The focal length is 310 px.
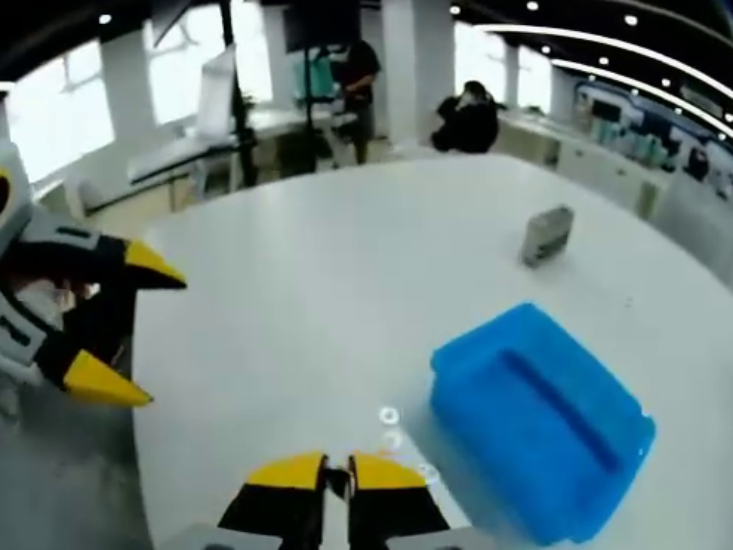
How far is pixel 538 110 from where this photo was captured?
3.941 metres

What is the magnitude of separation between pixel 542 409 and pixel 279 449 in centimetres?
21.9

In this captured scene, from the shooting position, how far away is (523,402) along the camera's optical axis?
0.756ft

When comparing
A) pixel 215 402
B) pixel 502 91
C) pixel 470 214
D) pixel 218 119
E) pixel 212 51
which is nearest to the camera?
pixel 215 402

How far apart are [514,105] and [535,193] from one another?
5.285 m

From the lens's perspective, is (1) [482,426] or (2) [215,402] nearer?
(1) [482,426]

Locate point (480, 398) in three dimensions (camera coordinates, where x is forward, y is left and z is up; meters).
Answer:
(0.236, -0.097, -0.100)

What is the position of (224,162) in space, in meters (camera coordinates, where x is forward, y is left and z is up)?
(1.756, 0.879, 0.732)

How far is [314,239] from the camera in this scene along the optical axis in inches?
18.34

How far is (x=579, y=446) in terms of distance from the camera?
0.188 metres

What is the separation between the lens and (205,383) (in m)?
0.245

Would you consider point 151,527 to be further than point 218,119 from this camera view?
No

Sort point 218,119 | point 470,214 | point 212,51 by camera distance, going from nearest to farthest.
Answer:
point 470,214
point 218,119
point 212,51

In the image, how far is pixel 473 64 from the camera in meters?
4.056

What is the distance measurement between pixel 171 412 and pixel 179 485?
7.1cm

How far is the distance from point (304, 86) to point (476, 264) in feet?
5.339

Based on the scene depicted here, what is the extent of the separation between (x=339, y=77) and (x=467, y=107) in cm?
92.4

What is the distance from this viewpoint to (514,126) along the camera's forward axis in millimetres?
2706

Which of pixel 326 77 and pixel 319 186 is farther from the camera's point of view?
pixel 326 77

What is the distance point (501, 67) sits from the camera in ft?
13.813

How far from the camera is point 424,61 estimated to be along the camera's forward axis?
311.7 centimetres

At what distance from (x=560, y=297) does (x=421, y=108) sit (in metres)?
3.764

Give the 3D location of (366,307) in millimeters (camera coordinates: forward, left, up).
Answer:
(336, 0, -35)
